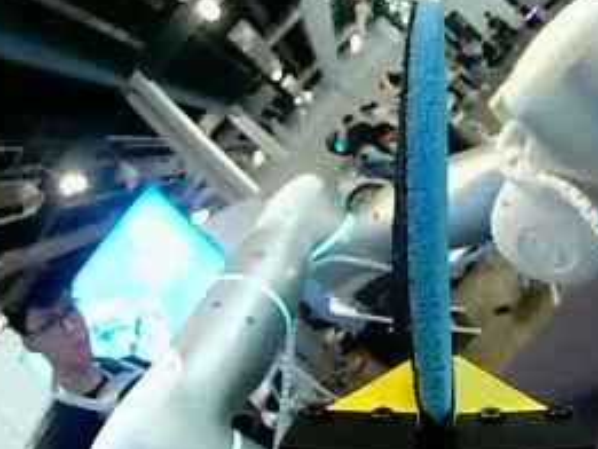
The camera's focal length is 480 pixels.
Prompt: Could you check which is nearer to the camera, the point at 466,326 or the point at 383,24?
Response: the point at 466,326

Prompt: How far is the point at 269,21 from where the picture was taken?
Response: 25.6 feet

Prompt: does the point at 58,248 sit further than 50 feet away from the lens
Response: no

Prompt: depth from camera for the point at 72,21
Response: 17.5 feet

